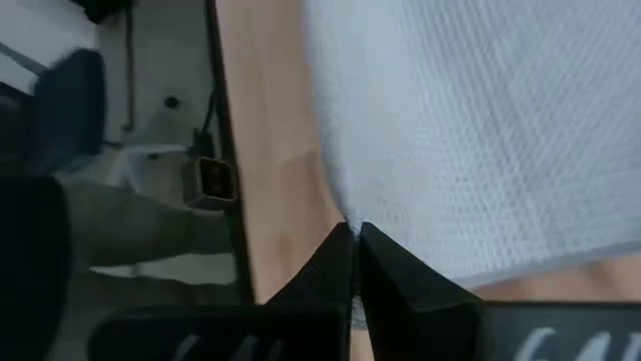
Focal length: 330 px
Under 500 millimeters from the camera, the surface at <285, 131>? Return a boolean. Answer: true
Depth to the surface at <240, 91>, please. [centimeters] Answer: The camera is 37.2 centimeters from the surface at <240, 91>.
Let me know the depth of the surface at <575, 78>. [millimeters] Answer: I'd say 209 millimeters.
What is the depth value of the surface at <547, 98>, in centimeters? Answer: The camera is 21.1 centimeters from the surface at <547, 98>.
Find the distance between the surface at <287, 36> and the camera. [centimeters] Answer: It's about 35.2 centimeters away.
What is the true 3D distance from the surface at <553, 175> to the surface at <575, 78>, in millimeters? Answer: Approximately 66 millimeters.
